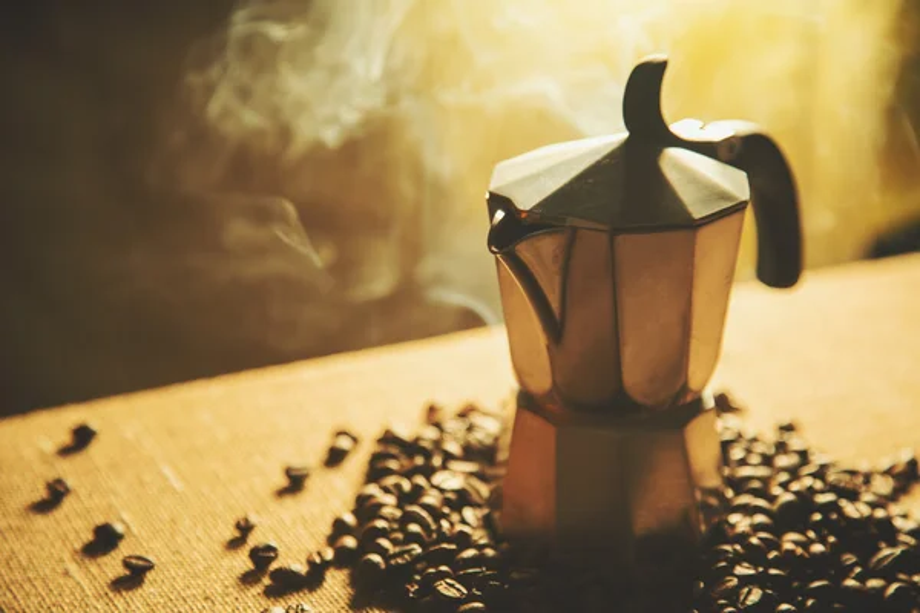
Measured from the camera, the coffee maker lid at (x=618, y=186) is 45.5 centimetres away.
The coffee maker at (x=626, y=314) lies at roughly 46.3 centimetres from the camera.
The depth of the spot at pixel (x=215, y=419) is 62.2 centimetres.
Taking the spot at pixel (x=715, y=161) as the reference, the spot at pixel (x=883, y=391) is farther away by 16.9 centimetres.
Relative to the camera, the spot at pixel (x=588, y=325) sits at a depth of 46.8 centimetres.
